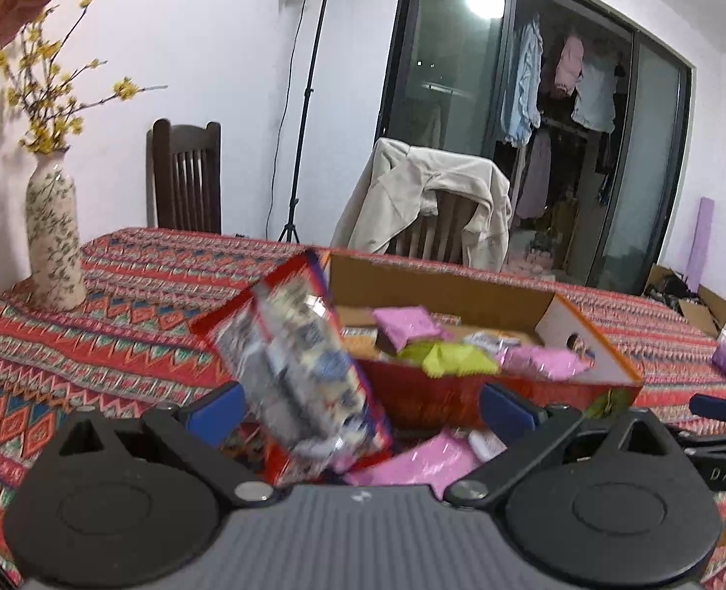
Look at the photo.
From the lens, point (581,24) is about 6 feet away.
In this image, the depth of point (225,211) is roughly 4 feet.
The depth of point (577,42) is 7 feet.
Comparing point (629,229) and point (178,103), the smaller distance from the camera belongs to point (178,103).
